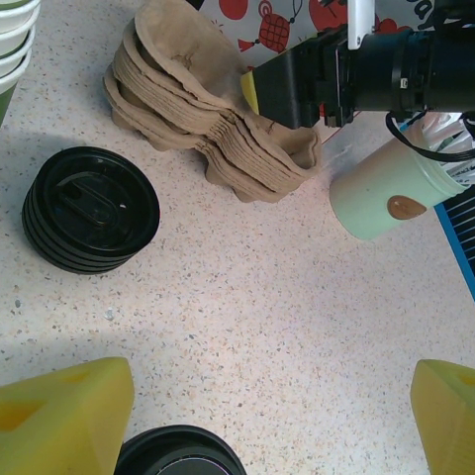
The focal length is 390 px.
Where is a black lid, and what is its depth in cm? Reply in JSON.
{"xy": [174, 449], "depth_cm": 17.8}
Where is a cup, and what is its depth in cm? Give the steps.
Pixel: (392, 187)
Edges: (375, 151), (411, 218)
Apparent span = √((411 - 375)² + (218 - 151)²) = 76 px
Actual span ≈ 10.0 cm
Depth = focal length × actual span / apparent span = 390 × 10.0 / 76 = 51.3 cm
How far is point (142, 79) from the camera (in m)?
0.313
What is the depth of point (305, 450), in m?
0.359
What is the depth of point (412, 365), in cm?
51.0
